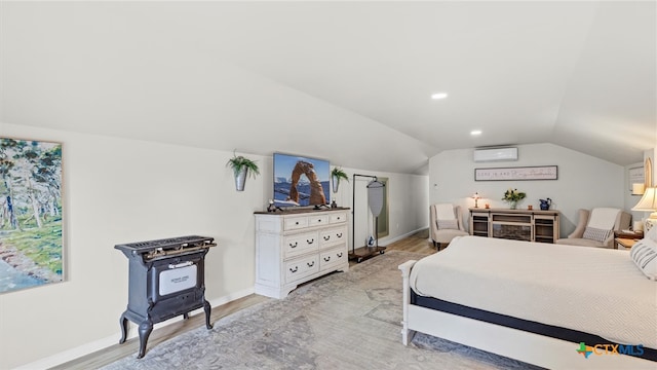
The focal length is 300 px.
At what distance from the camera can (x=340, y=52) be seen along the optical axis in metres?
2.21

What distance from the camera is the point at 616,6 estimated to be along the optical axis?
144 centimetres

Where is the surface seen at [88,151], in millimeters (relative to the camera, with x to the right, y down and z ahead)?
(-2103, -293, 2629)

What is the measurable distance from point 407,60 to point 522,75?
108 cm

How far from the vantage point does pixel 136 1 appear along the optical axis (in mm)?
1629

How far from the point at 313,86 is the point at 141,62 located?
146 cm

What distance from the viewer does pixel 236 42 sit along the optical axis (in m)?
2.08

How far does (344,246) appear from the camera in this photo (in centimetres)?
512

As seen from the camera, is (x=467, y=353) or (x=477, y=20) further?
(x=467, y=353)

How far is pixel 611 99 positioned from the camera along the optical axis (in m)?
2.62

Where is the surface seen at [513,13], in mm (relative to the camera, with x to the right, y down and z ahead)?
(1018, -939, 1646)

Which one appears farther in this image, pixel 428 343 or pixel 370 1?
pixel 428 343

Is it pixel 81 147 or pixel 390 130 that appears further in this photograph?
pixel 390 130

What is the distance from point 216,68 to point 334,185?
3506 mm

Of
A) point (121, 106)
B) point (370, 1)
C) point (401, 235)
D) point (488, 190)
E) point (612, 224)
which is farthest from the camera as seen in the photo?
point (401, 235)

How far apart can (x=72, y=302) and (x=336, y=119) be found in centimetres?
335

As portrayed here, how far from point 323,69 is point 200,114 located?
1.37m

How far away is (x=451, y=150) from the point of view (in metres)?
7.29

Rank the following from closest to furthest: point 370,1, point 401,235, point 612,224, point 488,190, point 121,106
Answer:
point 370,1, point 121,106, point 612,224, point 488,190, point 401,235

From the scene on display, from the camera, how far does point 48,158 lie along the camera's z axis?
7.91 ft

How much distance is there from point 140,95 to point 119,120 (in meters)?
0.36

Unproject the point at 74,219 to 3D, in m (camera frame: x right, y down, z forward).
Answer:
(-2.16, 0.29, 2.55)

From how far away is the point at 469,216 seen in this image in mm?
6926
